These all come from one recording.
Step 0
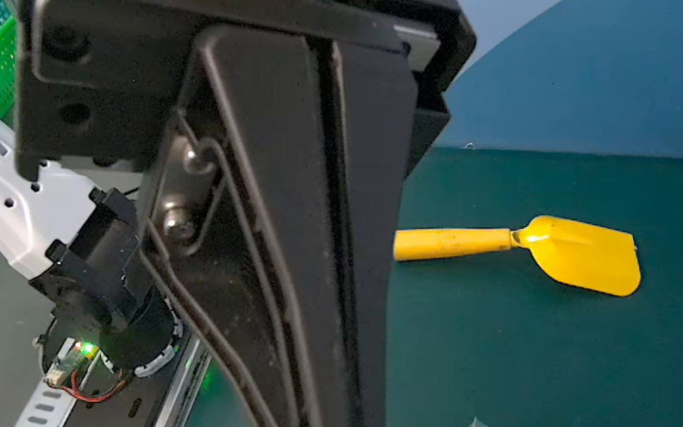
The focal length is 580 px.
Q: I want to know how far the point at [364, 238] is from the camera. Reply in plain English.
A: It's roughly 0.104 metres from the lens.
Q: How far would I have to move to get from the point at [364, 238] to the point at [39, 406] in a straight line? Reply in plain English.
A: ~0.487 metres
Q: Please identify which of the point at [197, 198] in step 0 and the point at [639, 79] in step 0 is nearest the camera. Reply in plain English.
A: The point at [197, 198] in step 0 is closest.
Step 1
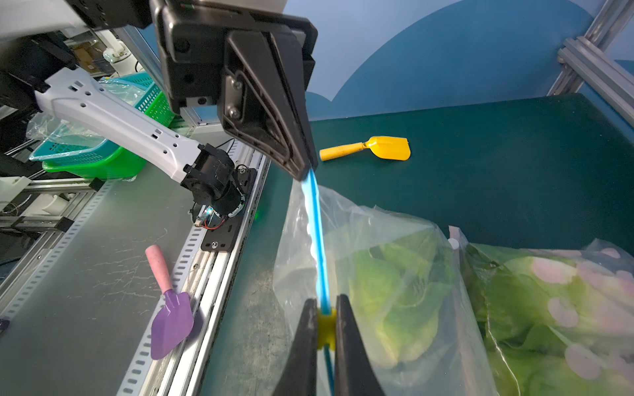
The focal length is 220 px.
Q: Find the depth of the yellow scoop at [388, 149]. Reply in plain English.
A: It's about 0.512 metres away.
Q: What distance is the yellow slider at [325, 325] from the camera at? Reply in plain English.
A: 0.087 metres or so.
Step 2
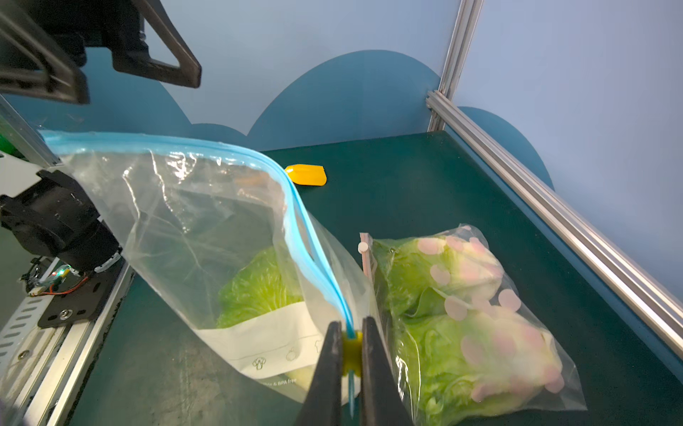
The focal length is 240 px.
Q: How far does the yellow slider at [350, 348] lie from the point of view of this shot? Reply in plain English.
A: 0.085 metres from the camera.
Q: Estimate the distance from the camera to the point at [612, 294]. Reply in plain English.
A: Maybe 0.365 metres.
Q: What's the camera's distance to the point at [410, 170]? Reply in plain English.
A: The point at [410, 170] sits about 0.602 metres away.
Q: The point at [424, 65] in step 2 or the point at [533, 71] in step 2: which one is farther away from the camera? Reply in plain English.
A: It's the point at [424, 65] in step 2.
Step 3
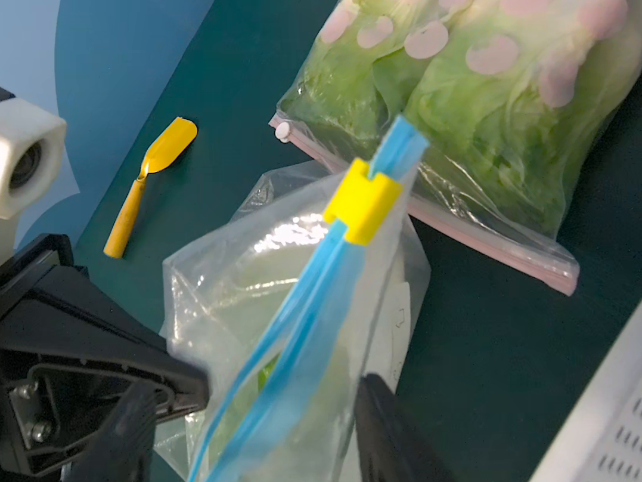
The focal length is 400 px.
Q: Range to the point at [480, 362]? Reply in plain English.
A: Depth: 0.279 metres.
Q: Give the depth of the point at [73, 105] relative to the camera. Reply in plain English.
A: 0.569 metres.
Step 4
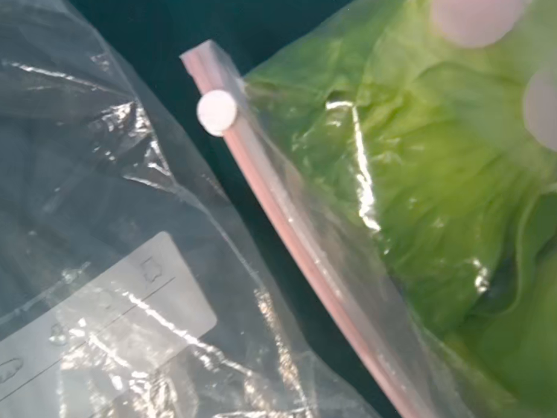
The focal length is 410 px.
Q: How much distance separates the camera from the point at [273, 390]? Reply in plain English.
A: Somewhere near 0.193 metres.
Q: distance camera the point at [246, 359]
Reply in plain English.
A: Estimated at 0.196 metres.
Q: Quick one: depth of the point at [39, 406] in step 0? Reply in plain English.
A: About 0.485 metres.
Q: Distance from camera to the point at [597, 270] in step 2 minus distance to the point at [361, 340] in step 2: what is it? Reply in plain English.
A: Around 0.256 metres deeper.
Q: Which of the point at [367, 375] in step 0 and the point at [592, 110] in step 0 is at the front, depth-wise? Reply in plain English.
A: Going with the point at [367, 375] in step 0.
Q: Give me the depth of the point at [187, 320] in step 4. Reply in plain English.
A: I'd say 0.201 metres.
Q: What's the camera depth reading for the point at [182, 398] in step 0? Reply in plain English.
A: It's about 0.476 metres away.
